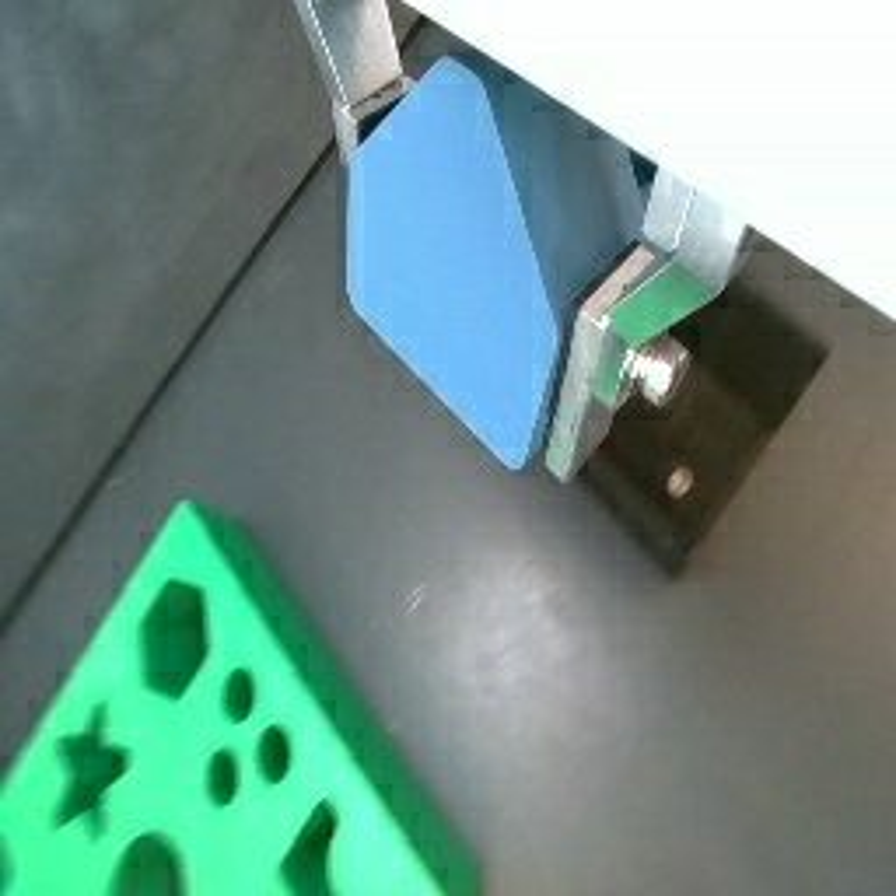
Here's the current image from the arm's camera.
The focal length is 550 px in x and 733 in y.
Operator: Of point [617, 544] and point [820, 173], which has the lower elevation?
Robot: Point [617, 544] is lower.
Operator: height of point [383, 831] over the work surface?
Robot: Its height is 49 millimeters.
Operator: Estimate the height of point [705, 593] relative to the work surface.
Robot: It's 0 millimeters up.
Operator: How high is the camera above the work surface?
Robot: It's 311 millimeters up.
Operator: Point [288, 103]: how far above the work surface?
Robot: Its height is 33 millimeters.
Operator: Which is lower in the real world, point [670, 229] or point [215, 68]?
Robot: Point [215, 68] is lower.
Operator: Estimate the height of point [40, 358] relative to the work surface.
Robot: Its height is 57 millimeters.
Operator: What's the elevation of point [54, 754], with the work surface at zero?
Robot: Its height is 49 millimeters.
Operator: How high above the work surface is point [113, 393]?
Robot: Its height is 22 millimeters.
